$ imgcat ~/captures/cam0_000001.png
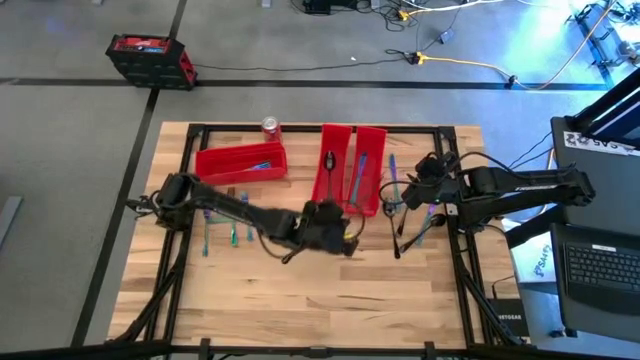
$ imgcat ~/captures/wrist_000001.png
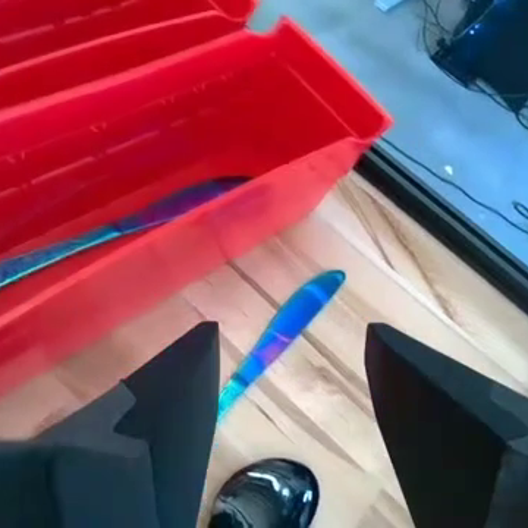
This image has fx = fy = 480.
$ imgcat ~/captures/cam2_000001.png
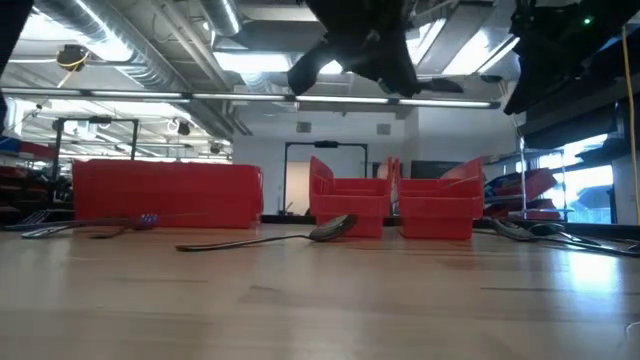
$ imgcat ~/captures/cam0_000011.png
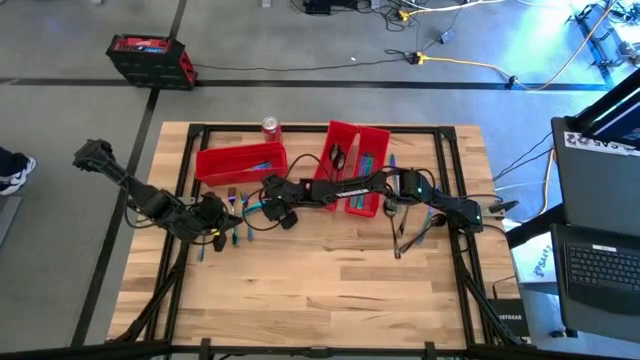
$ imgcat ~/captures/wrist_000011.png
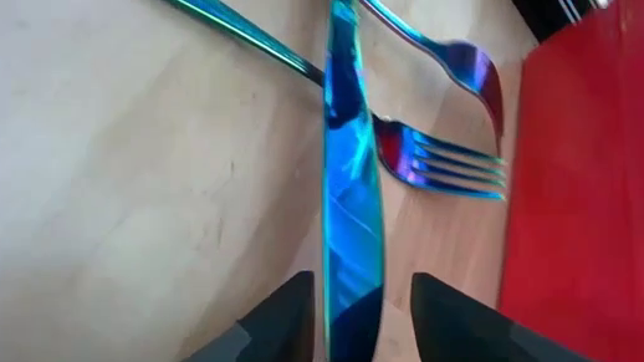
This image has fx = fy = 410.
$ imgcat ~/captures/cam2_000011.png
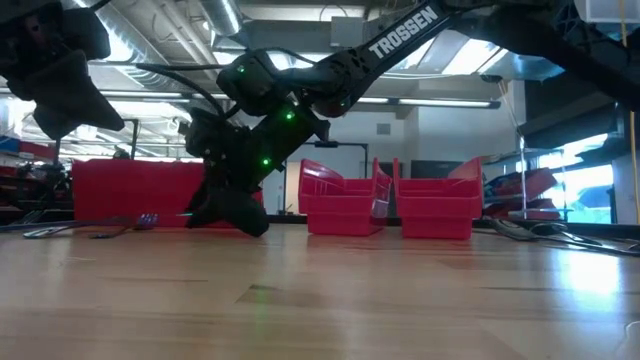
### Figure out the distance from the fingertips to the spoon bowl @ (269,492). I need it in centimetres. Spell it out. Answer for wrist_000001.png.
eighteen centimetres

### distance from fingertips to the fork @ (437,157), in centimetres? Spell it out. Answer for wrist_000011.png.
six centimetres

